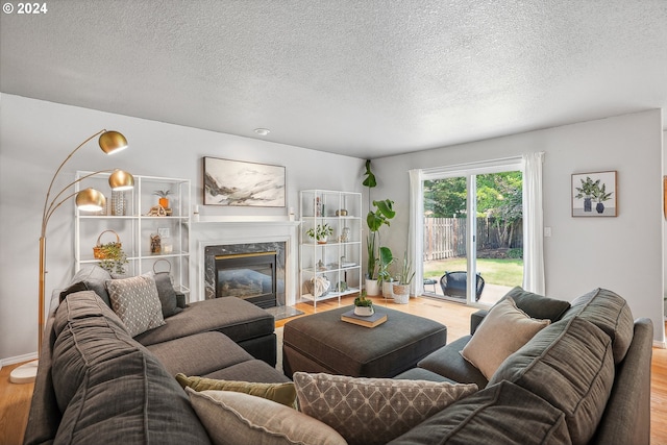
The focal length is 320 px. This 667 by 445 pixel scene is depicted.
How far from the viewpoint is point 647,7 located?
1.67 metres

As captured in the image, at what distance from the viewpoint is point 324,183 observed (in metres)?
5.36

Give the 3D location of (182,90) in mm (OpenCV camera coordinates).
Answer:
(-1309, -1150, 2746)

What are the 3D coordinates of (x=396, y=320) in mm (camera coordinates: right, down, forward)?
(514, 798, 2574)

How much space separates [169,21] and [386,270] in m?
4.73

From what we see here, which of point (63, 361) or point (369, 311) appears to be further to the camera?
point (369, 311)

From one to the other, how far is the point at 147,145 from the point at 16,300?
1.91 metres

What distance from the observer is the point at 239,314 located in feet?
8.69

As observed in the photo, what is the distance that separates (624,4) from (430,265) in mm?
4149

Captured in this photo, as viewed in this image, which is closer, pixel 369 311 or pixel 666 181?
pixel 369 311

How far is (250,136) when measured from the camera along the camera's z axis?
4.31m

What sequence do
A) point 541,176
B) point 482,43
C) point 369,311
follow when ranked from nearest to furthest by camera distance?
point 482,43
point 369,311
point 541,176

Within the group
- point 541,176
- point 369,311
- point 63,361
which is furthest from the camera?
point 541,176

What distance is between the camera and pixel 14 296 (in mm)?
2895

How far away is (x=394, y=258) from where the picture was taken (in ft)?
18.7

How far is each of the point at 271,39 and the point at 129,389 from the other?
78.0 inches

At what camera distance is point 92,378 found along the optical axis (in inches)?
31.4

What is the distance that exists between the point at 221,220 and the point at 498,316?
328cm

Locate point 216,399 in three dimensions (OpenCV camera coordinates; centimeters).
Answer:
(-31, 46, 82)

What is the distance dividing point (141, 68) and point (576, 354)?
300 centimetres

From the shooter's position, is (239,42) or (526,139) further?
(526,139)

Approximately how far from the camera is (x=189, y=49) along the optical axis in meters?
2.10

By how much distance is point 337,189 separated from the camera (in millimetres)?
5582
